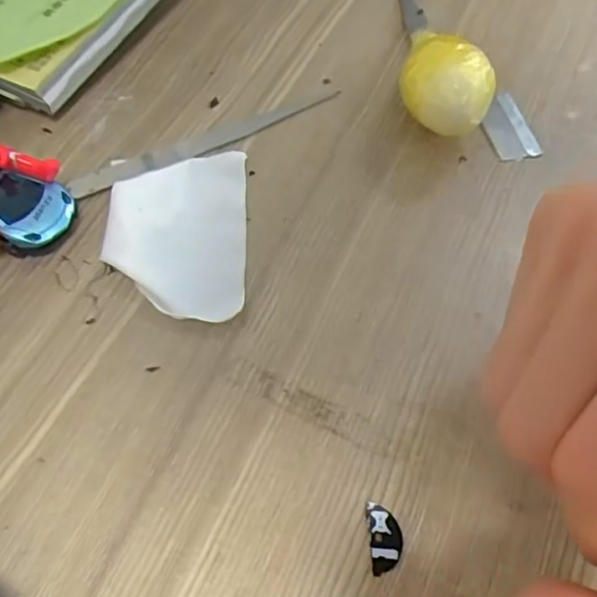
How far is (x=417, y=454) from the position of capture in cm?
18.9

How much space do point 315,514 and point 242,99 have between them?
0.19m

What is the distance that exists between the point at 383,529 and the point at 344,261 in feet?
0.32

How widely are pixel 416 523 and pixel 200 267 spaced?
0.12m

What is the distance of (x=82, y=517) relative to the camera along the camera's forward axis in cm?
17.9

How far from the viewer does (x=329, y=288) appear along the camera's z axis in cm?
22.1

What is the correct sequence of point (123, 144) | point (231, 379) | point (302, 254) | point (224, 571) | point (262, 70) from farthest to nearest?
point (262, 70) > point (123, 144) > point (302, 254) > point (231, 379) > point (224, 571)

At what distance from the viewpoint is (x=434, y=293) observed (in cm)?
22.0

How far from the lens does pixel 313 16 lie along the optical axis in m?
0.30

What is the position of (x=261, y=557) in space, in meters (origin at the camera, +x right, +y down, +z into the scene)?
(-0.011, 0.076, 0.173)

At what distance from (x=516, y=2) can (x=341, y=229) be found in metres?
0.17

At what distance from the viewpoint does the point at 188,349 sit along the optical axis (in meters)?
0.21

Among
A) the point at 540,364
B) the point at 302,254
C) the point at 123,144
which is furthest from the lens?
the point at 123,144

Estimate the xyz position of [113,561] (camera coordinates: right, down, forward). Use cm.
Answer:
(-5.4, 7.7, 17.3)

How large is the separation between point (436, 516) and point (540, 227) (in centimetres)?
9.1

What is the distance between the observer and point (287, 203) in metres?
0.24

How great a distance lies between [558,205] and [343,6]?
20.6cm

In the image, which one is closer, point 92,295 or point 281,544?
point 281,544

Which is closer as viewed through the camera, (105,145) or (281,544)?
(281,544)

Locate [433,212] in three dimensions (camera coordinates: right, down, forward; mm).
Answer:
(55, -35, 240)

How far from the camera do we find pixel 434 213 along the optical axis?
240 mm

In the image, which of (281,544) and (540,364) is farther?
(281,544)

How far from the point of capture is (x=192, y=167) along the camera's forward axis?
0.25m
